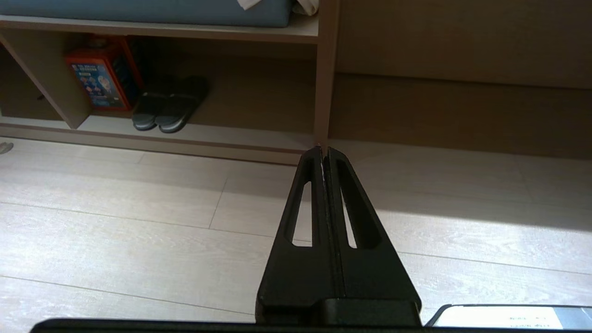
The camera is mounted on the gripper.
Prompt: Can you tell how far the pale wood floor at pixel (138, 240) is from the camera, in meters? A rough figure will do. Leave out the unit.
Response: 0.81

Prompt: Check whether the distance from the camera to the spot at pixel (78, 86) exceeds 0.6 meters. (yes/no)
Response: yes

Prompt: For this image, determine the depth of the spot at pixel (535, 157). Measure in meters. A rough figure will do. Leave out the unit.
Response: 0.96

